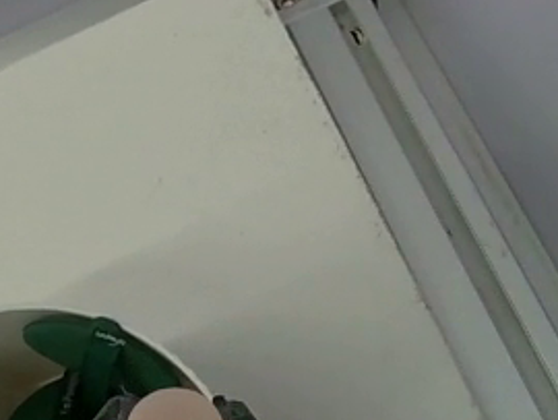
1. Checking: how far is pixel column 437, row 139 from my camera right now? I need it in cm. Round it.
37
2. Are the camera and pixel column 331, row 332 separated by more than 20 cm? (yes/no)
yes
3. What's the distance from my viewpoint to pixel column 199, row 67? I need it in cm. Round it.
38
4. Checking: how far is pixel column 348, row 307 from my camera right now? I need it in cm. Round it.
32
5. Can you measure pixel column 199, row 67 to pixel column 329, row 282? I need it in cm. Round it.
12
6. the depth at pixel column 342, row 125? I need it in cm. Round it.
36
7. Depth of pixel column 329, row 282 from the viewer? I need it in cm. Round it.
32
